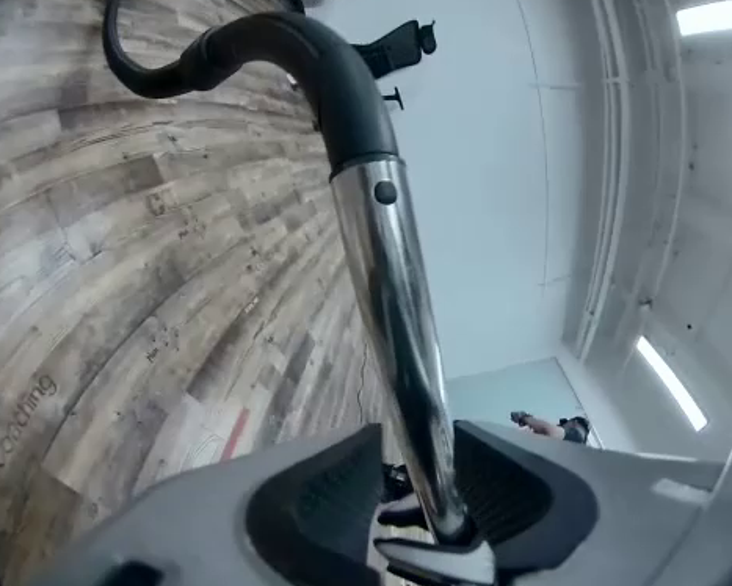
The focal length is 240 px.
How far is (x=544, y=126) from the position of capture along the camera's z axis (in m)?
1.737

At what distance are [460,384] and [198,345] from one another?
352.7 centimetres

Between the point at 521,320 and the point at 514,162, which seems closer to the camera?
the point at 514,162

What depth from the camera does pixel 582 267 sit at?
95.04 inches

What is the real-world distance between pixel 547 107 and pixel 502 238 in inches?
61.14

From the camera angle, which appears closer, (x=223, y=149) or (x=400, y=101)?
(x=223, y=149)

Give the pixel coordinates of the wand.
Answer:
[389,274]

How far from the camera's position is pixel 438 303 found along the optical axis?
10.030ft

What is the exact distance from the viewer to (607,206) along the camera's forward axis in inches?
65.03

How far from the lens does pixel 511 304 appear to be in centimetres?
290.1

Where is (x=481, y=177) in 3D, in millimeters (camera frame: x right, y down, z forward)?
(1167, -1242, 2171)

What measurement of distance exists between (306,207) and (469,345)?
3082 mm

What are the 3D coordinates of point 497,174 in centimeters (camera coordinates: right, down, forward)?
(133.0, -128.5, 211.8)

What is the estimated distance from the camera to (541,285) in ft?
8.800

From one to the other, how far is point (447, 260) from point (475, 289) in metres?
0.575

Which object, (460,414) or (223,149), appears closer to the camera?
(223,149)

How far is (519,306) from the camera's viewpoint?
2.899 m

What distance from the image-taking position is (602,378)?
2.254 m
